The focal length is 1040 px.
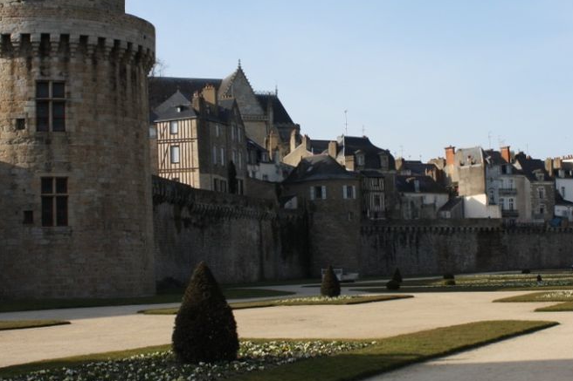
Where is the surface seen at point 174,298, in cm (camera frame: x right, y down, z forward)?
(-384, 371, 3616)

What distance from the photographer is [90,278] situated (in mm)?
35826

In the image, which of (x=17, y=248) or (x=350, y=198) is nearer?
(x=17, y=248)

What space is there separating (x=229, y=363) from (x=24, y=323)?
11.6 metres

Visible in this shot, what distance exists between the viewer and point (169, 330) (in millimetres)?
21938

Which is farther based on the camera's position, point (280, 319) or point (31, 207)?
point (31, 207)

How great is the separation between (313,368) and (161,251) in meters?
33.4

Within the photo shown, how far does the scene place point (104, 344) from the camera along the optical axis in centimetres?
1904

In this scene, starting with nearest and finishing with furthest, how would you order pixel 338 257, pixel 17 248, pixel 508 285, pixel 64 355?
pixel 64 355 → pixel 17 248 → pixel 508 285 → pixel 338 257

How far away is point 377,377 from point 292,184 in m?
60.2

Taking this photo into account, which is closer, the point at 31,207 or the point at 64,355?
the point at 64,355

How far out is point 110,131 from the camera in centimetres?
3674

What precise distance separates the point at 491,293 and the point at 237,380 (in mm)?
25217

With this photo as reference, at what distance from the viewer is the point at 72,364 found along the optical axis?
15394mm

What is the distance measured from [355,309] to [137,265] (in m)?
10.7

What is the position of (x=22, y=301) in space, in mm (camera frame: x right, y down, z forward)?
(-8573, 3596, 34552)

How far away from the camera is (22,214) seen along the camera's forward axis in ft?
117

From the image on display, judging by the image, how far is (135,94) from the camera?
38.0 m

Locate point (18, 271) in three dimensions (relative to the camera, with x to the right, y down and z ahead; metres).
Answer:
(-8.90, 2.70, 35.38)

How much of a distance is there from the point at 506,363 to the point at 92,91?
2465 cm

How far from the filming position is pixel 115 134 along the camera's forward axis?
36.9 metres

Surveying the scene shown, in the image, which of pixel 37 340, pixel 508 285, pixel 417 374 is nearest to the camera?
pixel 417 374

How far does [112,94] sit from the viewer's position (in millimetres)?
36911
